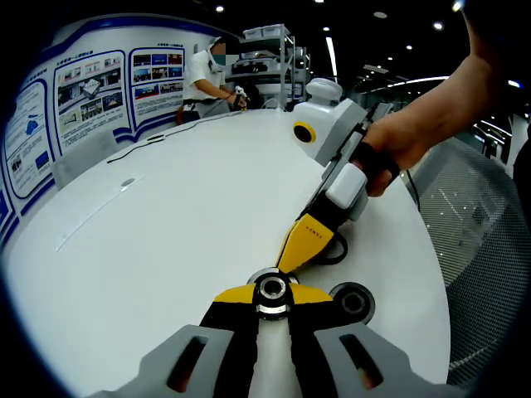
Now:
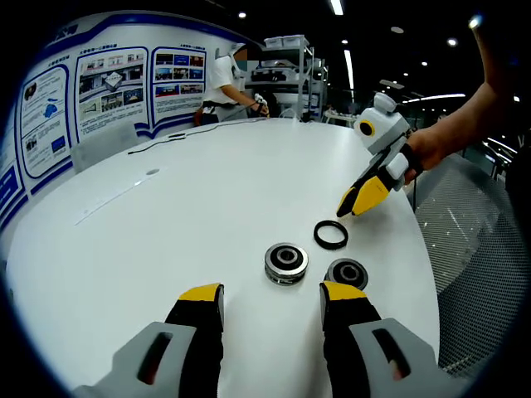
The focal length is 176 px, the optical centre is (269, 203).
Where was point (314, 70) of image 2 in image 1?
[296, 58]
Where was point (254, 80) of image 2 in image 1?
[234, 72]
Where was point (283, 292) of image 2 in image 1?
[273, 328]
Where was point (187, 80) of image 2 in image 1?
[166, 79]
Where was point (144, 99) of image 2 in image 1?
[124, 102]
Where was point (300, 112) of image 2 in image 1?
[284, 101]
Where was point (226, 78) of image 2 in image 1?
[201, 74]
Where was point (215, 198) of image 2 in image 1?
[190, 210]
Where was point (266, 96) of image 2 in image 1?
[248, 88]
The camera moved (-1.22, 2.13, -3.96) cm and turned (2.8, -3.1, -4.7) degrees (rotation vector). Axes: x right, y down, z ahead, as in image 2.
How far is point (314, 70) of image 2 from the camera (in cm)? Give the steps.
Same point in image 1: (296, 58)
Lens distortion: too large to triangulate
Depth by eye ≈ 255.3 cm
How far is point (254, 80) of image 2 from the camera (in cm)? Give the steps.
Same point in image 1: (234, 72)
Lens distortion: too large to triangulate
Depth by eye ≈ 210.2 cm
